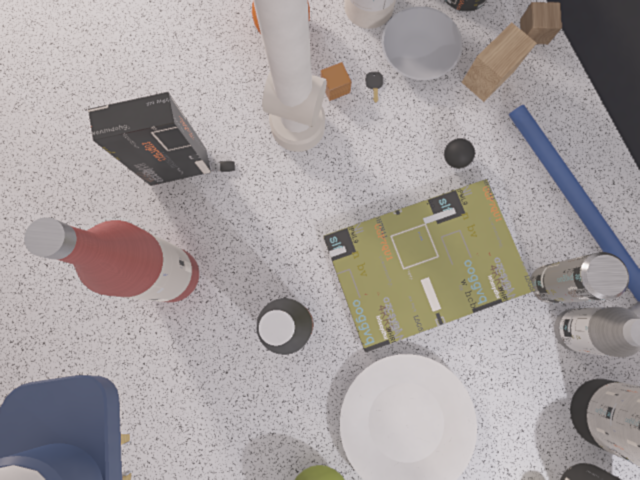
Question: Can you estimate how far the spot at pixel (405, 114) is from the box at (150, 138)? Tell me briefly.
Answer: Approximately 36.3 centimetres.

Question: Is the key at (374, 83) less than 30 centimetres from the camera? Answer yes or no.
Answer: no

Question: Can you tell how far the book at (427, 265) is from the camera? Answer in a sentence.
Answer: That's 62.5 centimetres.

Question: What's the depth of the bowl at (422, 43) in this frame? Answer in a sentence.
Answer: The bowl at (422, 43) sits about 69.5 centimetres away.

Question: Depth reading at the box at (150, 138)? Tell me briefly.
Answer: Roughly 51.7 centimetres.

Question: I'd like to know the distance between the key at (374, 83) and the book at (427, 265). Answer in a sentence.
Answer: My estimate is 28.2 centimetres.

Question: distance the spot at pixel (84, 209) and the bowl at (422, 43)
Tell me briefly.
Answer: About 55.3 centimetres.

